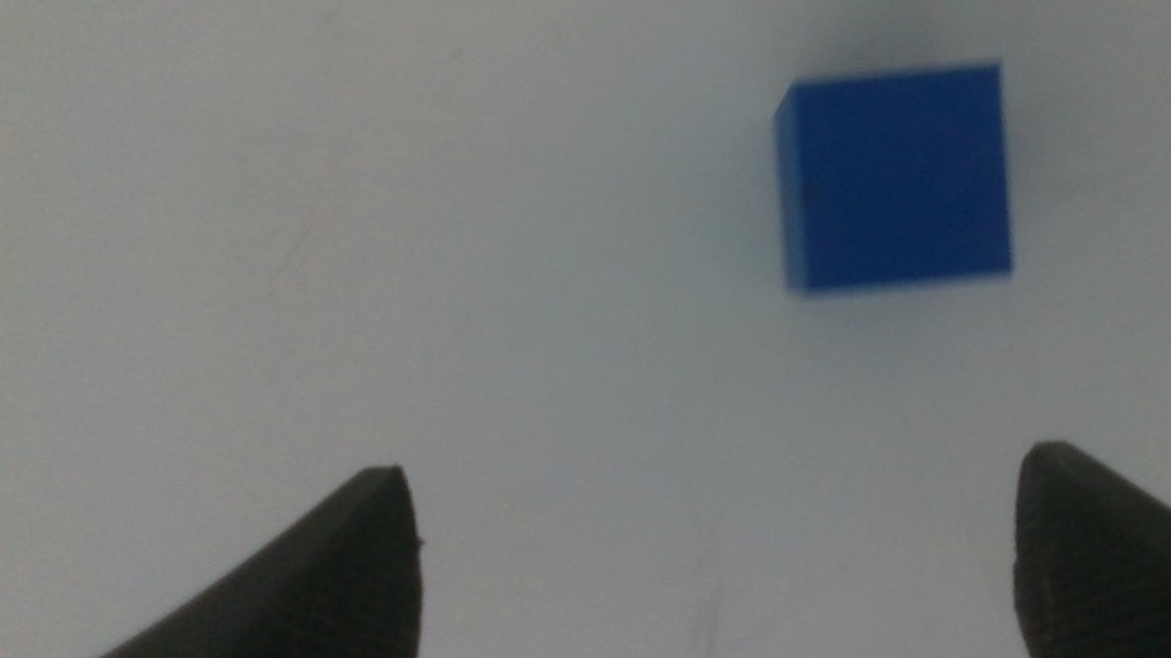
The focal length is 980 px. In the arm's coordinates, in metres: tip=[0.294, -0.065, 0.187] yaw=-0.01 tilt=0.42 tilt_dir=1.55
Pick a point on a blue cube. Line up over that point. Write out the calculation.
Blue cube: at (891, 137)
Going straight down, the gripper lands at: (715, 400)
Error right in the picture: about 0.043 m
Error up in the picture: about 0.064 m
Picture right, in the arm's axes = (cos(yaw), sin(yaw)) = (cos(-0.01), sin(-0.01)) = (1.000, -0.010)
Picture up, in the arm's axes = (-sin(yaw), cos(yaw)) = (0.010, 1.000)
Move = error right * picture right + error up * picture up = 0.043 * (1.000, -0.010) + 0.064 * (0.010, 1.000) = (0.044, 0.064) m
New position = tip + move = (0.294, -0.065) + (0.044, 0.064) = (0.338, -0.001) m
Distance to move = sqrt(0.044^2 + 0.064^2) = 0.078 m
Lined up already (within 0.02 m)? 0.078 >= 0.02, so no
